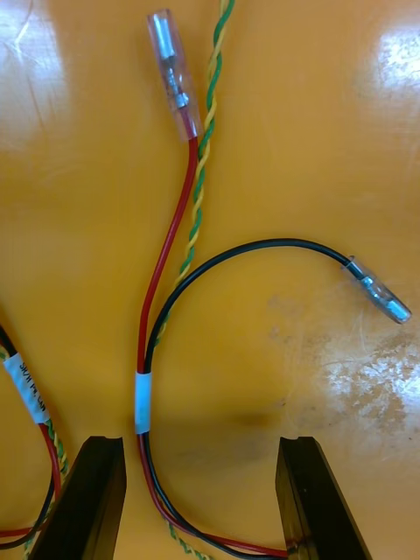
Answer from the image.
Could you figure out which of point x=241, y=552 and point x=230, y=381 is farther away?
Answer: point x=241, y=552
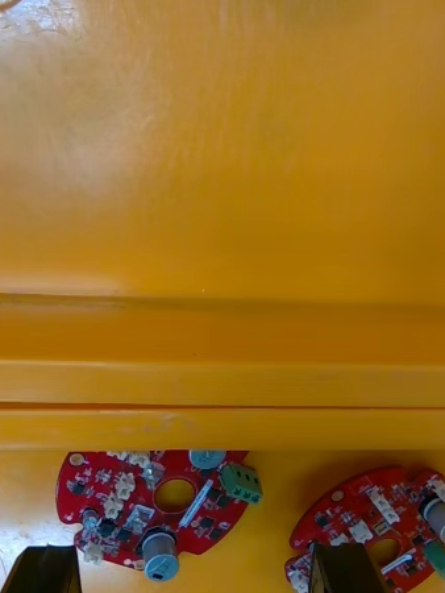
Could you figure out which of point x=74, y=527 and point x=179, y=119 is farther away?
Answer: point x=74, y=527
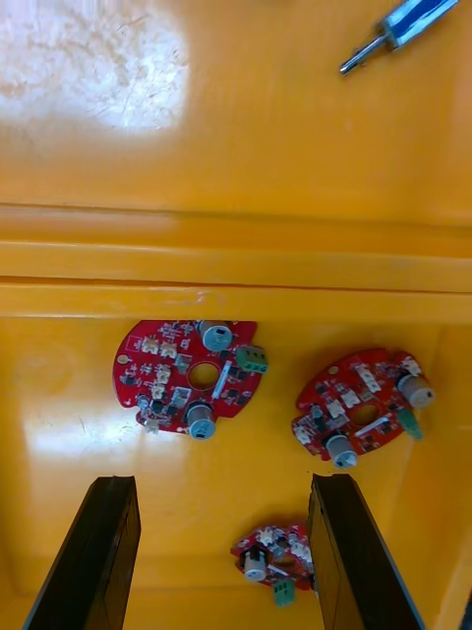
Could you figure out which of point x=288, y=210 and point x=418, y=242 is farther away?
Answer: point x=288, y=210
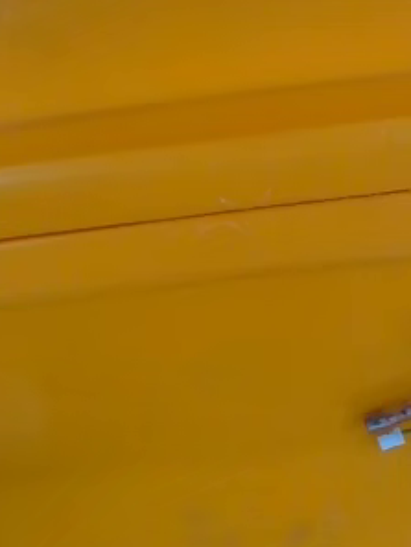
Could you figure out which of point x=67, y=465 and point x=270, y=247 is farther away?
Answer: point x=67, y=465
